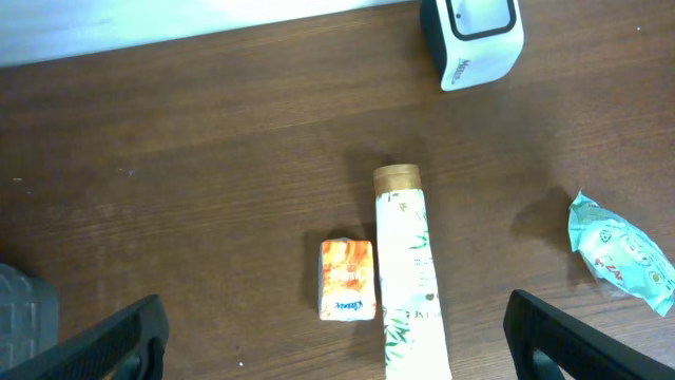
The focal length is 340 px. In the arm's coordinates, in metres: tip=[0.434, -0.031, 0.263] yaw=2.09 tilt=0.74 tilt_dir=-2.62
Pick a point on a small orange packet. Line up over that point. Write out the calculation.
Small orange packet: pixel (348, 302)
Spot straight below the gripper: (337, 298)
Error right in the image ≈ 0.011 m
Error up in the image ≈ -0.004 m
Image right, in the arm's axes = (cos(yaw), sin(yaw)) = (cos(2.09), sin(2.09)) = (-0.496, 0.868)
Image up, in the arm's axes = (-sin(yaw), cos(yaw)) = (-0.868, -0.496)
Move = error right × image right + error up × image up = 0.011 × (-0.496, 0.868) + (-0.004) × (-0.868, -0.496) = (-0.002, 0.012) m
Target = tip + move = (0.434, -0.031) + (-0.002, 0.012) = (0.432, -0.019) m
Length of the move = √((-0.002)² + 0.012²) = 0.012 m
Lined up before moving (within 0.02 m)? 0.012 < 0.02, so yes
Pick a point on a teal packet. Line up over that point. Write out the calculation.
Teal packet: pixel (624, 258)
Spot straight below the gripper: (337, 298)
Error right in the image ≈ 0.263 m
Error up in the image ≈ 0.036 m
Image right, in the arm's axes = (cos(yaw), sin(yaw)) = (cos(2.09), sin(2.09)) = (-0.496, 0.868)
Image up, in the arm's axes = (-sin(yaw), cos(yaw)) = (-0.868, -0.496)
Move = error right × image right + error up × image up = 0.263 × (-0.496, 0.868) + 0.036 × (-0.868, -0.496) = (-0.162, 0.210) m
Target = tip + move = (0.434, -0.031) + (-0.162, 0.210) = (0.272, 0.179) m
Length of the move = √((-0.162)² + 0.210²) = 0.265 m
Lined up before moving (within 0.02 m)? 0.265 ≥ 0.02, so no
